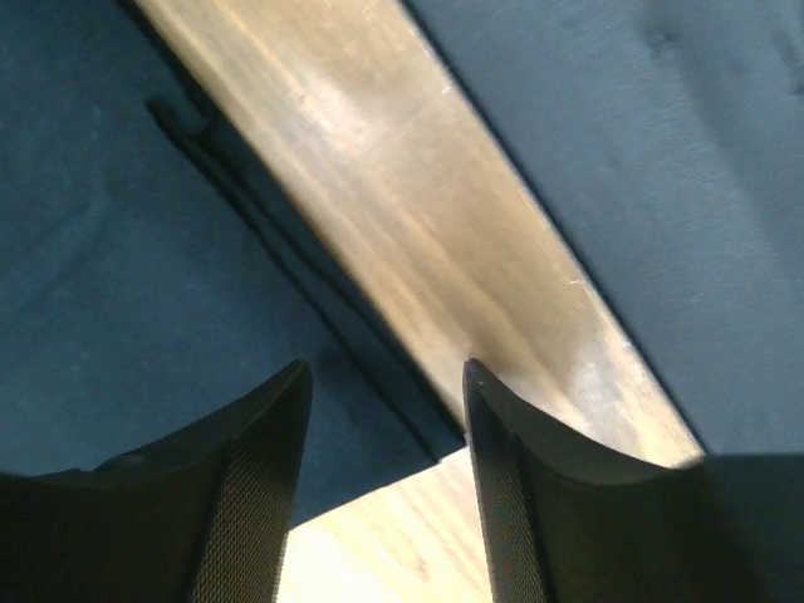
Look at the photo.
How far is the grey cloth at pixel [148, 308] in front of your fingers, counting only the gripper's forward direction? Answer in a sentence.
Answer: Ignoring sideways offset, the grey cloth at pixel [148, 308] is ahead of the fingertips along the tool axis by 0.028 m.
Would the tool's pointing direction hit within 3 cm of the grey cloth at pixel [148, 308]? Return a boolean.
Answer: False
